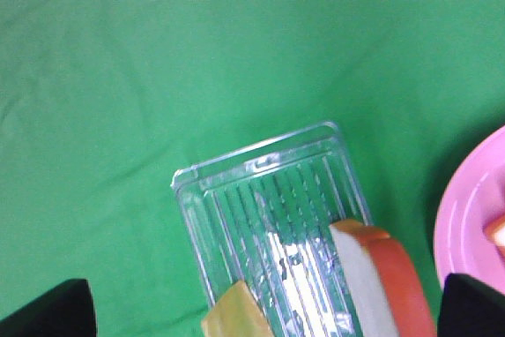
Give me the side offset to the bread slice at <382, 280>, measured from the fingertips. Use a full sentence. Lining my fingers up with the bread slice at <382, 280> takes a sideways move of 2.4 in to the right.
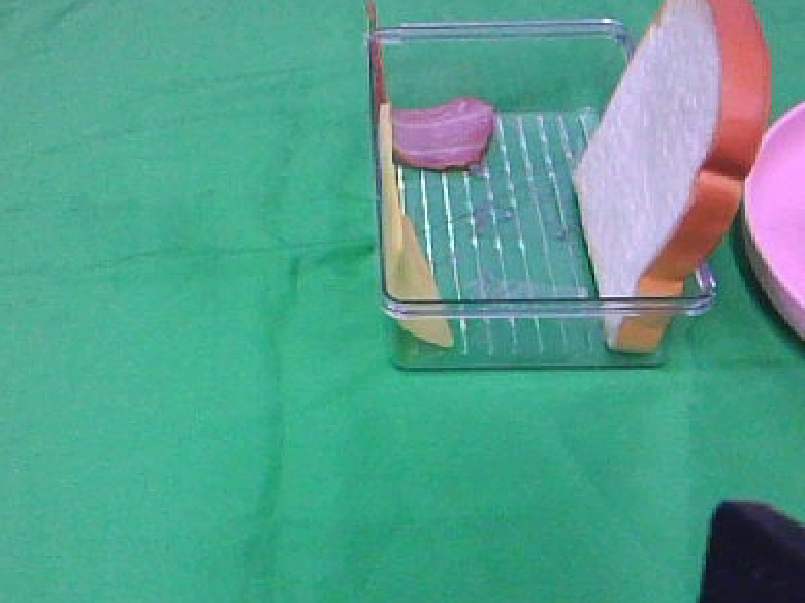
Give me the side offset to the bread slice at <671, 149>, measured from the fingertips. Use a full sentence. Lining my fingers up with the bread slice at <671, 149> takes a sideways move of 5.5 in to the right.
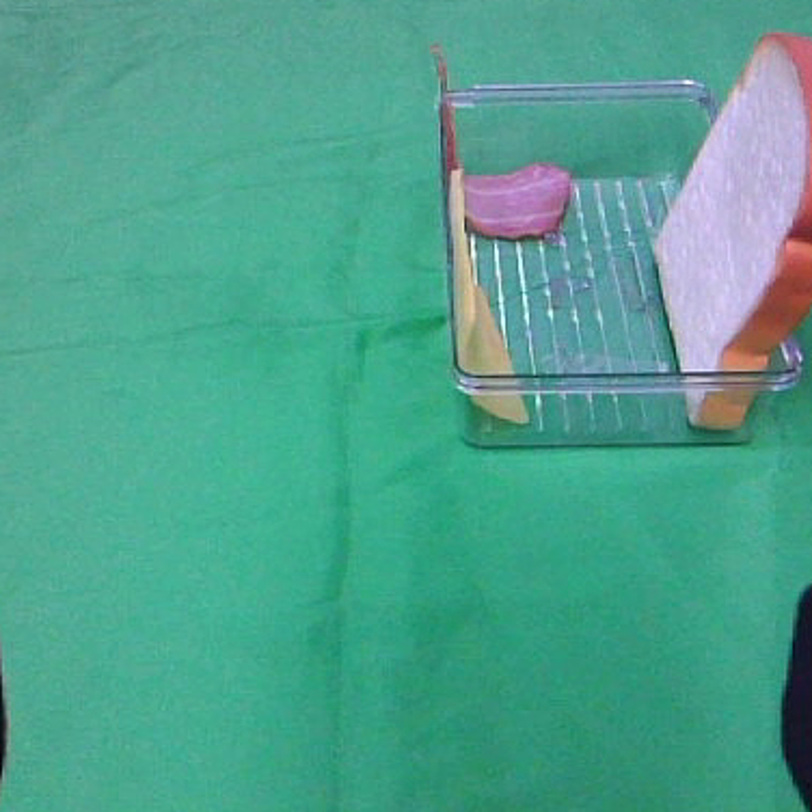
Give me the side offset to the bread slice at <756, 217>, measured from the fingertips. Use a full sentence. Lining my fingers up with the bread slice at <756, 217> takes a sideways move of 5.5 in to the right.
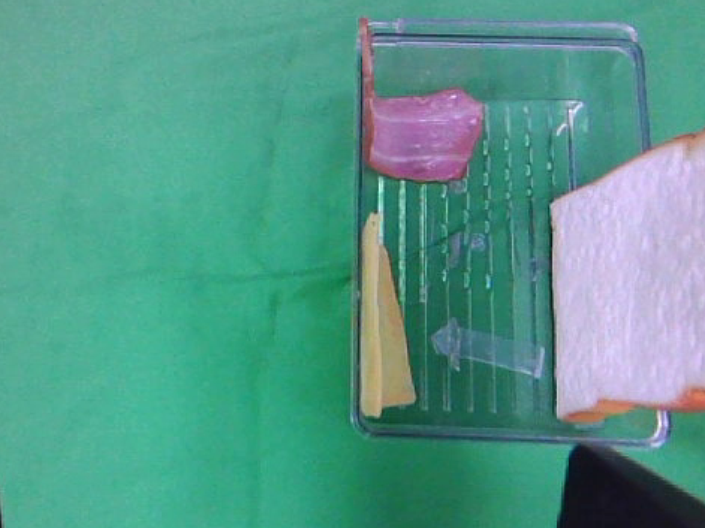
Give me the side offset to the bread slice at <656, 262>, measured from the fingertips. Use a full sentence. Lining my fingers up with the bread slice at <656, 262> takes a sideways move of 5.9 in to the right.
